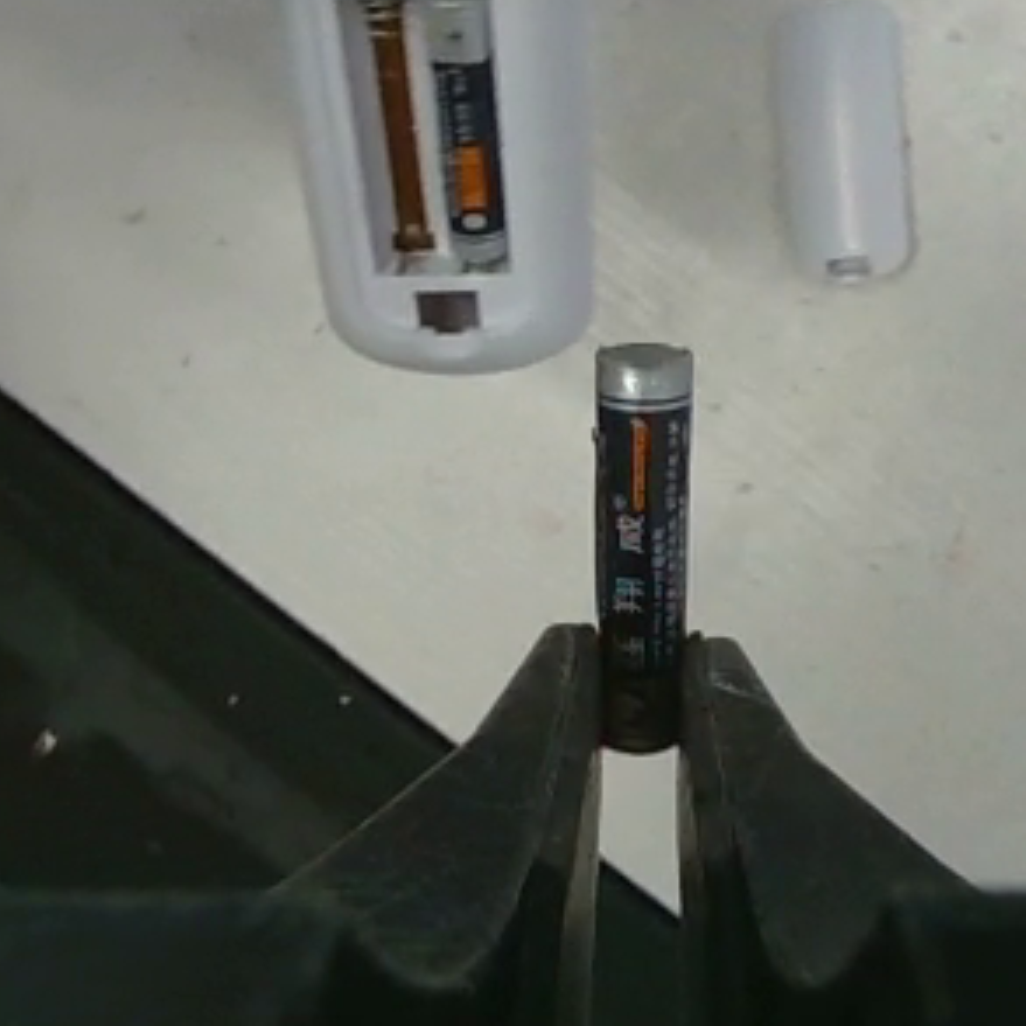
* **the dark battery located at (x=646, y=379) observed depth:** 5.2 in
